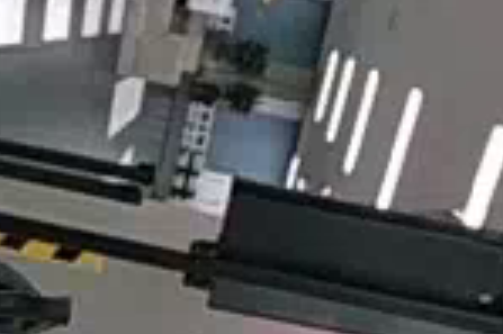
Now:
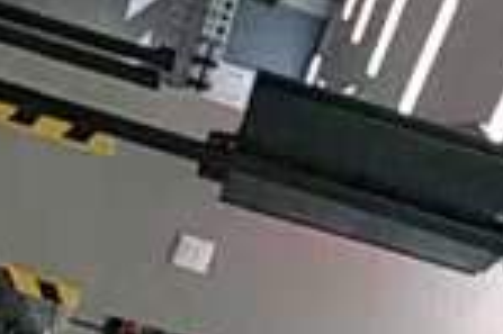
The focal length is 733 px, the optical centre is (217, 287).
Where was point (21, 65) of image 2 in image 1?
[6, 193]
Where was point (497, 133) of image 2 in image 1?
[473, 218]
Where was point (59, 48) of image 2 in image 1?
[42, 175]
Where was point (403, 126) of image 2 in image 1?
[378, 220]
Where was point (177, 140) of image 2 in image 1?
[160, 252]
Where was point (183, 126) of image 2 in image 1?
[166, 238]
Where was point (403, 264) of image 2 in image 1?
out of view
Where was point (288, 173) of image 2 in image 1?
[271, 275]
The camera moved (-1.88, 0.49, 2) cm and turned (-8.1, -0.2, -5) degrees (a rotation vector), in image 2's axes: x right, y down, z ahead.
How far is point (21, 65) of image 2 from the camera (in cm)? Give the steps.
Match in image 1: (6, 193)
Lens distortion: small
Without the rotation = (6, 193) rotated by (8.1, 0.2, 5) degrees = (16, 67)
Disparity in x = 16 − 21 = -5 px, too small to triangulate
Depth ≈ 269.9 cm
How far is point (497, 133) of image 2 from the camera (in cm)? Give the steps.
Match in image 1: (473, 218)
Lens distortion: small
Without the rotation = (473, 218) rotated by (8.1, 0.2, 5) degrees = (491, 135)
Disparity in x = 491 − 497 = -6 px, too small to triangulate
Depth ≈ 429.7 cm
